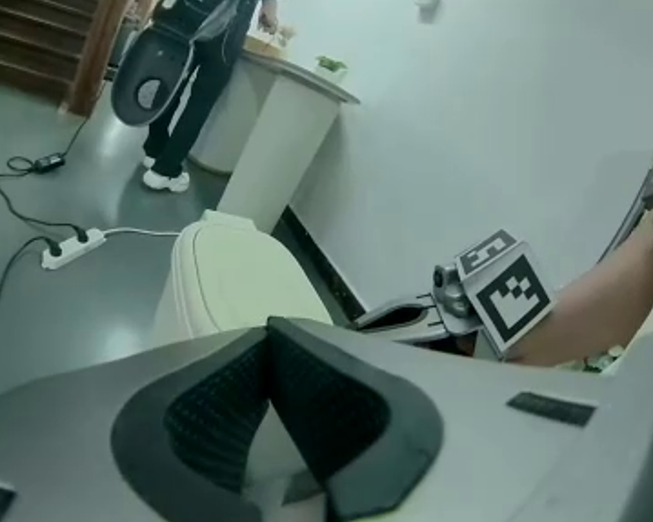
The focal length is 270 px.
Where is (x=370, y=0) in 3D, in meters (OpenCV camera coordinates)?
(0.331, -1.442, 1.129)

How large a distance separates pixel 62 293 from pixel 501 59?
5.139 feet

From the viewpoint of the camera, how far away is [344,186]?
51.60 inches

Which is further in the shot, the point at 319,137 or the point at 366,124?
the point at 366,124

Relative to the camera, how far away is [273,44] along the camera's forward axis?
135.4cm

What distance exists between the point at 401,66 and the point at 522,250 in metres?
1.220

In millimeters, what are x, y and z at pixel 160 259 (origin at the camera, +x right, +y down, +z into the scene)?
(-559, 18, 843)

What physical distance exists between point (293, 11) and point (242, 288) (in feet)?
8.173

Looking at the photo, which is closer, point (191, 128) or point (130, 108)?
point (130, 108)

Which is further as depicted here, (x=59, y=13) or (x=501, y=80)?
(x=59, y=13)

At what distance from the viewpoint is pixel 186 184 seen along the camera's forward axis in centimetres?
124.0

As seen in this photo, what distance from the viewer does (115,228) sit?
0.796m

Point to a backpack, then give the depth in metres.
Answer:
(206, 30), 0.789 metres

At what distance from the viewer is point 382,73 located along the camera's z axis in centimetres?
112.0

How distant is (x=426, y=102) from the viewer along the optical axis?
0.986 meters

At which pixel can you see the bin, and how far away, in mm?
[219,273], 358 mm

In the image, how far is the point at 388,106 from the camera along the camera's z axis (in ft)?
3.660

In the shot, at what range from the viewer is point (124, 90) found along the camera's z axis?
806mm

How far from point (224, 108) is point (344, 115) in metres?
0.735
